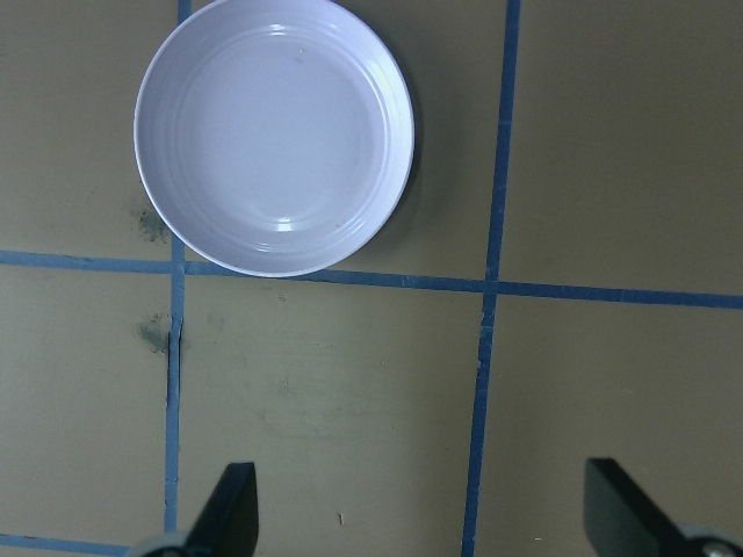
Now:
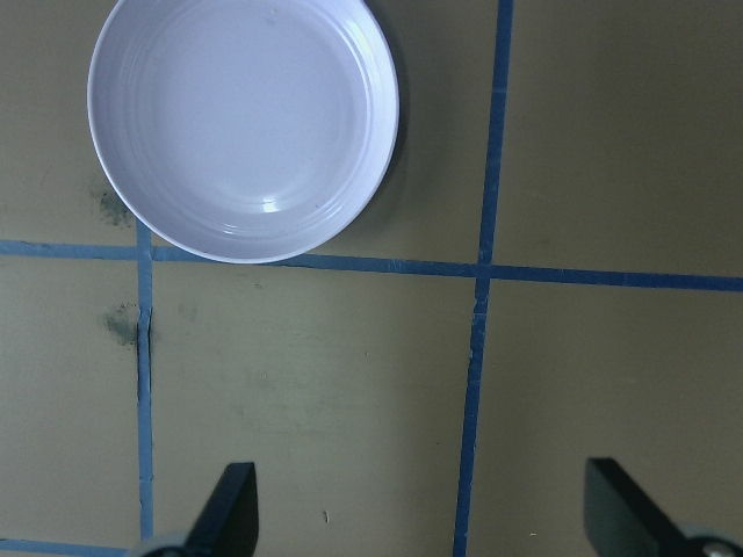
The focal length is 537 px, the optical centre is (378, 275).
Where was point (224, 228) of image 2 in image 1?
[252, 244]
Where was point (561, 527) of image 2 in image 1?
[564, 532]
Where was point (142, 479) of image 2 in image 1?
[167, 481]
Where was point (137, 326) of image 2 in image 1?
[169, 335]
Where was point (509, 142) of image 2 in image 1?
[514, 169]
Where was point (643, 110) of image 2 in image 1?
[636, 141]
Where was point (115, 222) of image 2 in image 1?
[152, 238]
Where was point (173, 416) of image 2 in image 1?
[199, 420]
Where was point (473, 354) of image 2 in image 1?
[480, 364]
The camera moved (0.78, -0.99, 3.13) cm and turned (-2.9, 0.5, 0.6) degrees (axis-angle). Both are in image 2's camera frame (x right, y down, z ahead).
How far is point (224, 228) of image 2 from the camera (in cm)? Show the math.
Same point in image 1: (252, 244)
Lens distortion: small
Without the rotation = (252, 244) rotated by (2.9, -0.5, -0.6) degrees = (246, 218)
Parallax in x = 246 - 224 = 22 px
Pixels from centre = 246 - 378 = -132 px
Depth = (focal length × move right - pixels from centre × move ahead) / parallax = (537 × 0.78 - (-132) × 3.13) / 22 = (418.86 - (-413.16)) / 22 = 832.02 / 22 = 37.8 cm
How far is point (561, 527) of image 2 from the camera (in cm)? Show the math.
Same point in image 1: (564, 532)
Lens distortion: small
Without the rotation = (564, 532) rotated by (2.9, -0.5, -0.6) degrees = (557, 497)
Parallax in y = 497 - 527 = -30 px
Pixels from centre = 497 - 275 = 222 px
Depth = (focal length × move down - pixels from centre × move ahead) / parallax = (537 × (-0.99) - 222 × 3.13) / (-30) = (-531.63 - 694.86) / (-30) = -1226.49 / (-30) = 40.9 cm
